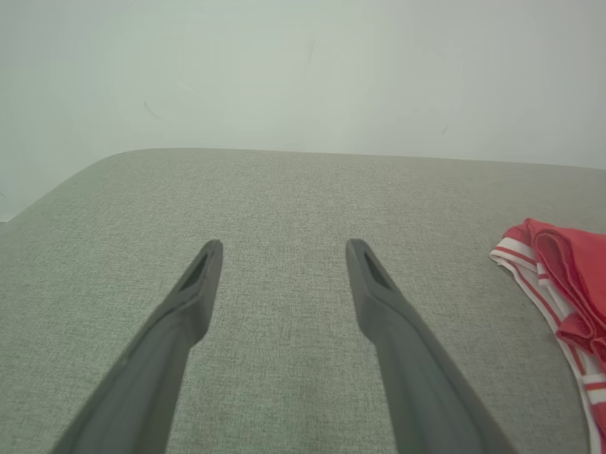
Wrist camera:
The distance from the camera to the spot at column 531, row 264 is 244 mm.
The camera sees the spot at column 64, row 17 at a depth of 526 mm.
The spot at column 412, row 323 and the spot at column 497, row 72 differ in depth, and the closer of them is the spot at column 412, row 323.
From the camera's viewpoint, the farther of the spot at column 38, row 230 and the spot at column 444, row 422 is the spot at column 38, row 230.
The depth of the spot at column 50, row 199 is 345 mm.
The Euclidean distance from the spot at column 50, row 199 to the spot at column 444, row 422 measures 445 mm.
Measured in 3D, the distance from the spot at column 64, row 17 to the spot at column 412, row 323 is 765 mm.
